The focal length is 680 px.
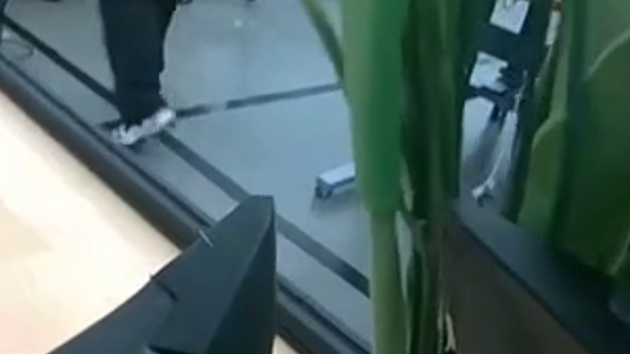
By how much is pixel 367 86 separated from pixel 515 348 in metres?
0.043

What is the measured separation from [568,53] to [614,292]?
0.033 meters

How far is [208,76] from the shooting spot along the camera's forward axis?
279.6 cm

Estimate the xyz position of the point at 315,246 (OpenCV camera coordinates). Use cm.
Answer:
(-0.2, 18.9, 192.9)

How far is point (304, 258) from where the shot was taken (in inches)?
73.50

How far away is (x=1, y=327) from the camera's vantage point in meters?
0.325

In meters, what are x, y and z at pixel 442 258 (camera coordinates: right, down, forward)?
(0.019, 0.012, 0.103)

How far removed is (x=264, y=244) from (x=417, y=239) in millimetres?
35

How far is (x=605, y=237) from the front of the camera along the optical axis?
97 millimetres

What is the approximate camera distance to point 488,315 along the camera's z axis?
0.284 ft

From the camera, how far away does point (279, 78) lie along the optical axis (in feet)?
9.718

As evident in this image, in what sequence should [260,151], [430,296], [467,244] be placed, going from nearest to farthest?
[467,244] < [430,296] < [260,151]

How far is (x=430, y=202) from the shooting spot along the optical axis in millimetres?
112

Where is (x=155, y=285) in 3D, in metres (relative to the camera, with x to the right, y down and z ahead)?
(-0.017, 0.012, 0.074)

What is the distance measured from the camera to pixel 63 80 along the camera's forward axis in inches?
96.05

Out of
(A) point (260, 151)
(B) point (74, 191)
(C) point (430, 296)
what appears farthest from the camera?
(A) point (260, 151)

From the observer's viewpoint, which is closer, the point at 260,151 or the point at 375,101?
the point at 375,101

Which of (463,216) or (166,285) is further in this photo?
(463,216)

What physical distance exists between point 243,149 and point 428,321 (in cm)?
221.2

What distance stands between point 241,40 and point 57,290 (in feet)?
9.935

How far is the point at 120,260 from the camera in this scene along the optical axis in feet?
1.278

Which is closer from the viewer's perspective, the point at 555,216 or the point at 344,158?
the point at 555,216

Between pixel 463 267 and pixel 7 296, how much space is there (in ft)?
1.014
